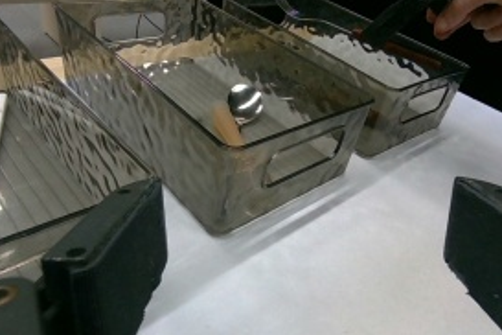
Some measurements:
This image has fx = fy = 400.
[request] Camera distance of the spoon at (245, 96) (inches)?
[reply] Approximately 14.9 in.
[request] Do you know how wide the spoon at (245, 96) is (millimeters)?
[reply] 28 mm
